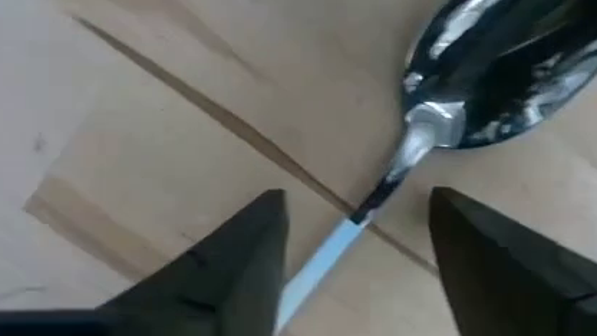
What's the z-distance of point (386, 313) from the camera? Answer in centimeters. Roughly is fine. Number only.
12
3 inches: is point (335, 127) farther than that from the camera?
yes
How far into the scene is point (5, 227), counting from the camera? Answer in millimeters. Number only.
112
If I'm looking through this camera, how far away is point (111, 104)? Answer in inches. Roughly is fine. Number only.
4
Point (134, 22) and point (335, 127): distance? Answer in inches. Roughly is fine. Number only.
2
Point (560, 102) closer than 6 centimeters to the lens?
no
